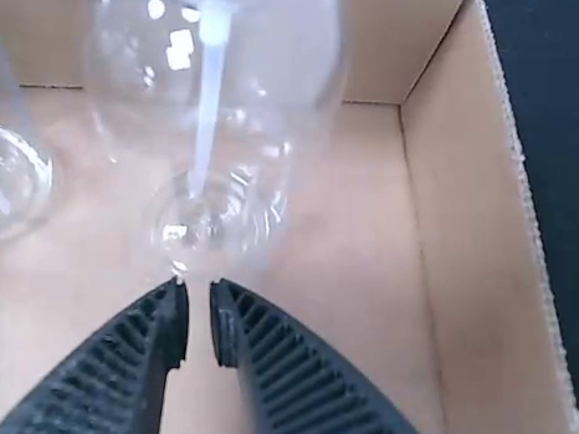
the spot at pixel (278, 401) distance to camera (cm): 9.2
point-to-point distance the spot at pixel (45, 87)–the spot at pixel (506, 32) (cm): 16.3
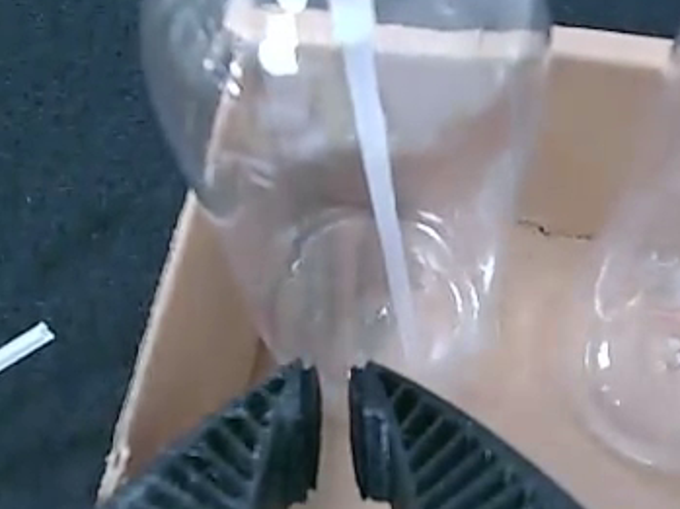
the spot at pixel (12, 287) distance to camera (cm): 18.9
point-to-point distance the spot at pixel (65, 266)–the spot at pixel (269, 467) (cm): 9.6
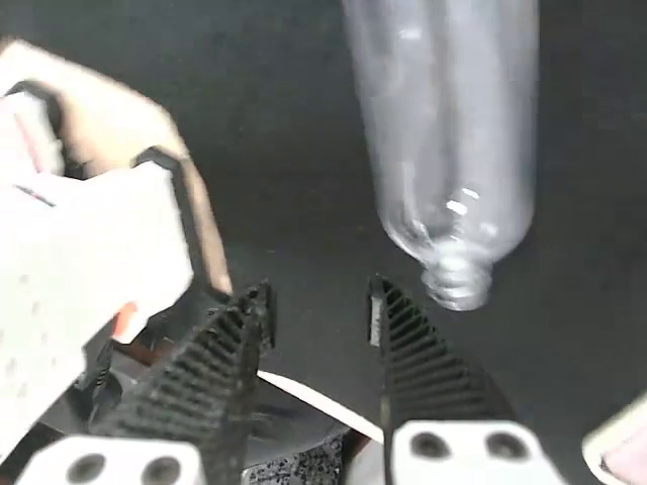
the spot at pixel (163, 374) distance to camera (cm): 9.6
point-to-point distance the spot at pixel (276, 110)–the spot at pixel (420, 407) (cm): 11.4
